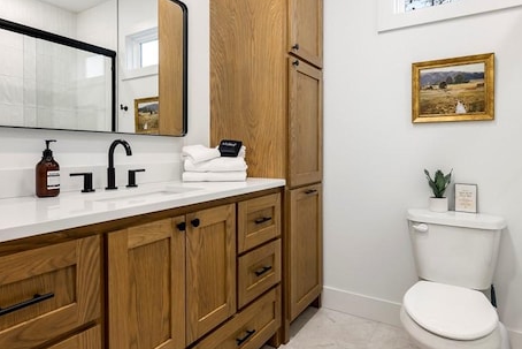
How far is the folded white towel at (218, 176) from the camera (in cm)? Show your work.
Opposite edges: (181, 177), (247, 176)
Actual size ~ 33.6 cm
Size in pixels = sqrt((247 - 181)**2 + (177 - 176)**2) = 66 px
Focal length ~ 330 px
Distance = focal length * actual size / size in pixels = 330 * 33.6 / 66 = 168.0 cm
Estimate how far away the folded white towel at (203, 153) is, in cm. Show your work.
Opposite edges: (182, 155), (219, 152)
Actual size ~ 19.1 cm
Size in pixels = sqrt((219 - 182)**2 + (155 - 152)**2) = 37 px
Distance = focal length * actual size / size in pixels = 330 * 19.1 / 37 = 170.4 cm
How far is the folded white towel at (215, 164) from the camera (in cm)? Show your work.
Opposite edges: (183, 165), (246, 163)
Actual size ~ 32.2 cm
Size in pixels = sqrt((246 - 183)**2 + (165 - 163)**2) = 63 px
Distance = focal length * actual size / size in pixels = 330 * 32.2 / 63 = 168.7 cm
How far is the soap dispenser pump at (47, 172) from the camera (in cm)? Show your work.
Opposite edges: (47, 139), (47, 197)
Actual size ~ 21.3 cm
Size in pixels = 197 - 139 = 58 px
Distance = focal length * actual size / size in pixels = 330 * 21.3 / 58 = 121.2 cm
